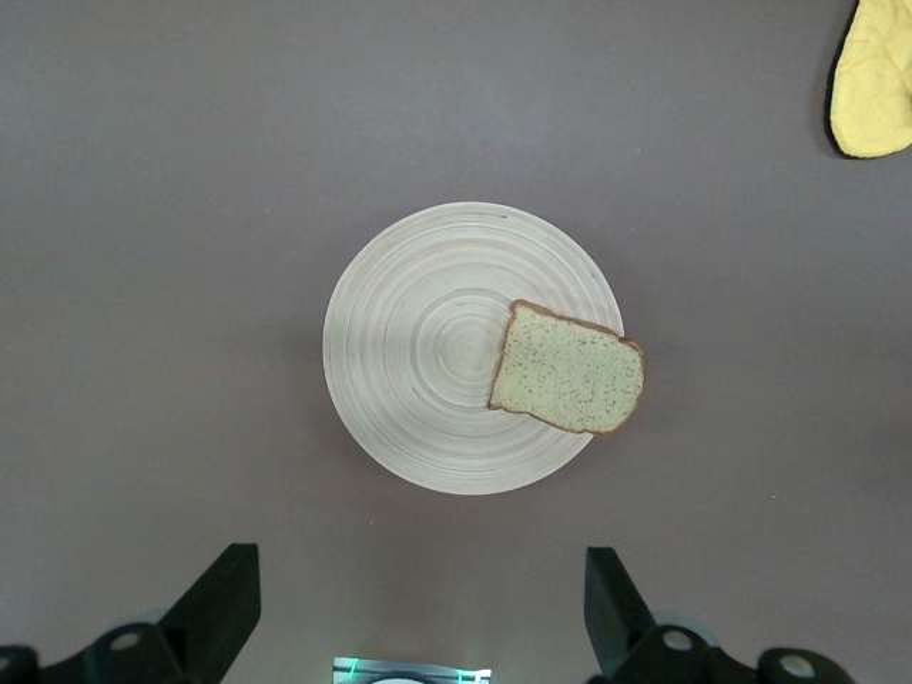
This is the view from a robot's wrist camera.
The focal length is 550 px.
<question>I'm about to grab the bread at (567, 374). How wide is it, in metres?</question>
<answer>0.139 m.</answer>
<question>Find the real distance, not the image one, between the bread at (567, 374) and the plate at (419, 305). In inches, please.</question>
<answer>6.4 in.</answer>
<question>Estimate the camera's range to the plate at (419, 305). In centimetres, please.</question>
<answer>56.3 cm.</answer>
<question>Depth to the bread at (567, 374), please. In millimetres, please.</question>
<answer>543 mm.</answer>
